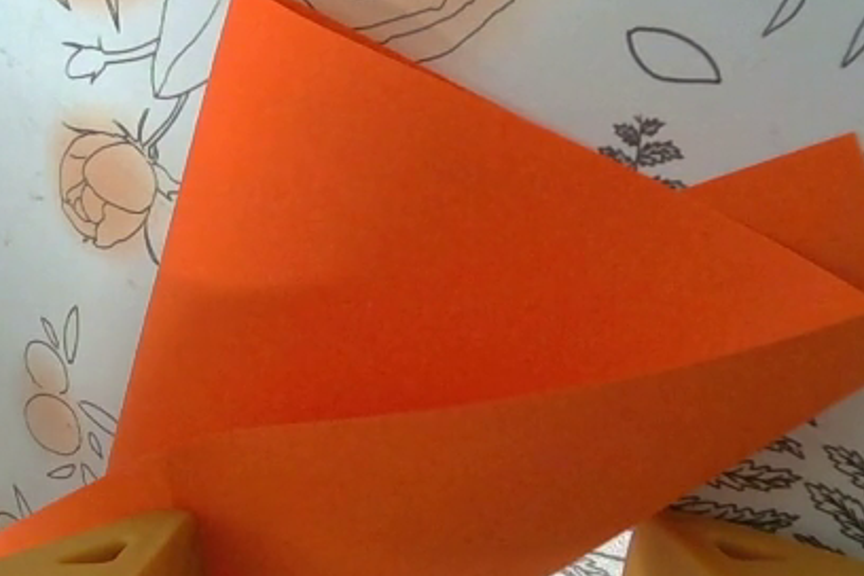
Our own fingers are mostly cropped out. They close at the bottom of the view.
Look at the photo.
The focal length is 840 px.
Along the gripper's forward direction, how far do the fingertips have left to the orange paper at (445, 348)? Roughly is fine. Write numbers in words. one centimetre
Which way should you move, and how far in each direction, so you point directly at the orange paper at (445, 348)? Roughly is fine. Write numbers in words. zero centimetres right; two centimetres up
